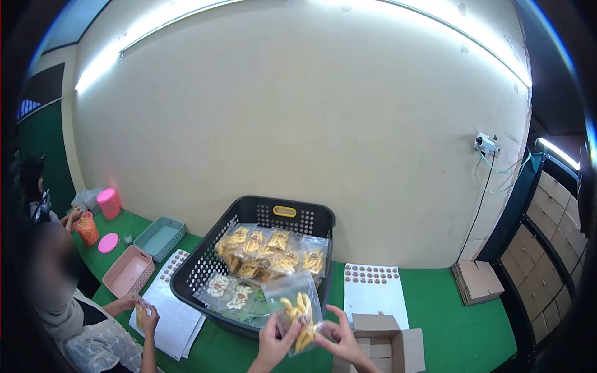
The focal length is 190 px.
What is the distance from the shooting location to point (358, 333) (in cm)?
52.4

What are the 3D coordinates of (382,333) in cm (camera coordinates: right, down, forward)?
(30.9, 55.5, 52.9)

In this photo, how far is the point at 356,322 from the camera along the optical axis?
557 mm

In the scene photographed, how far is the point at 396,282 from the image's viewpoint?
32.78 inches

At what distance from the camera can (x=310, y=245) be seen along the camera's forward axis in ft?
2.240

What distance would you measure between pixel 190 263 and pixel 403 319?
35.16 inches

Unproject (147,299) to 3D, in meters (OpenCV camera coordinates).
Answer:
(-0.719, 0.512, 0.550)

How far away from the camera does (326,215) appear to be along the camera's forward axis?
75.6cm

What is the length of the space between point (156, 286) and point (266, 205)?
718 mm

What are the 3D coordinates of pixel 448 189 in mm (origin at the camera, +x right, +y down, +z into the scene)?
(680, -1, 696)

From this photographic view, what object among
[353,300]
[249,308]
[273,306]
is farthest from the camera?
[353,300]

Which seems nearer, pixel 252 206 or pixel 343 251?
pixel 252 206

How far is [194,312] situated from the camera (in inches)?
23.07

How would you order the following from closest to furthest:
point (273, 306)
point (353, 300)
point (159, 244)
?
1. point (273, 306)
2. point (353, 300)
3. point (159, 244)

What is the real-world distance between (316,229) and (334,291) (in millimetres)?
311

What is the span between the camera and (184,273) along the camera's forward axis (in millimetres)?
465

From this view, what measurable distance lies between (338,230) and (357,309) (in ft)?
1.291

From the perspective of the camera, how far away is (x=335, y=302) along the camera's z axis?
73.1 cm

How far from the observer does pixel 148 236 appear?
0.877 metres

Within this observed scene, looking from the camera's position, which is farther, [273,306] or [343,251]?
[343,251]

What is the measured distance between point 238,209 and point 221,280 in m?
0.321

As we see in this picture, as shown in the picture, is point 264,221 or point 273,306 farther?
point 264,221

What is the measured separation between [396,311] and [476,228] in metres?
0.649
